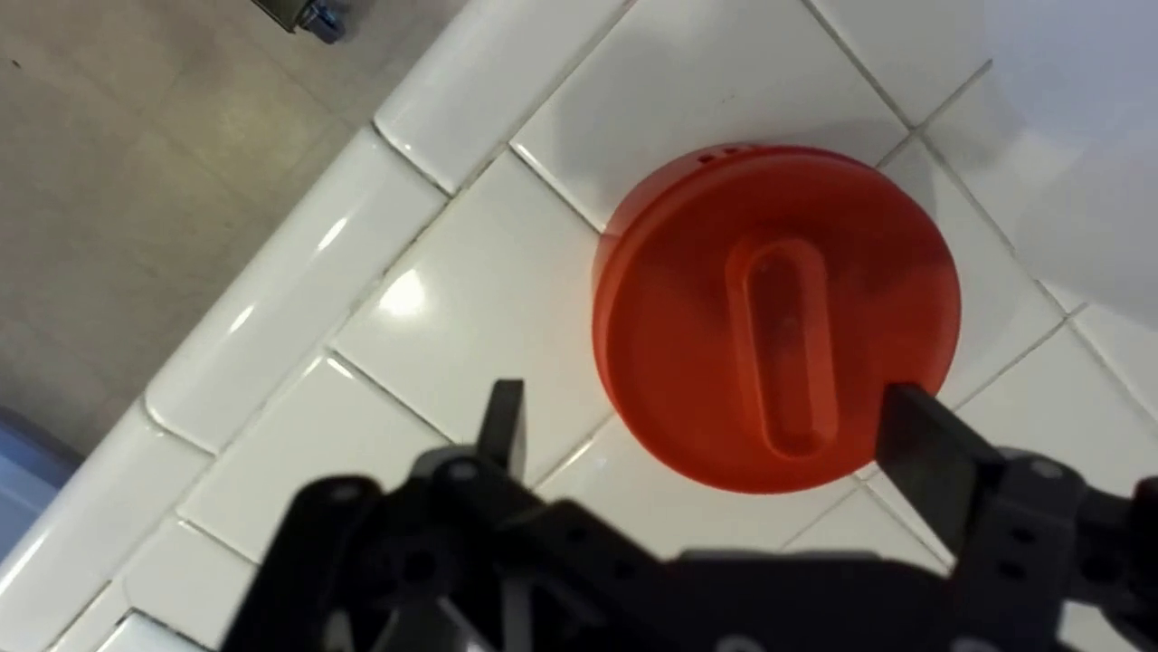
Question: The lid near (778, 295) — depth? Give it in centimeters. Roughly is fine. Number only.
Answer: 20

Question: From this photo, how wide is the lid near (778, 295)? Give it in centimeters. Roughly is fine. Number only.
Answer: 12

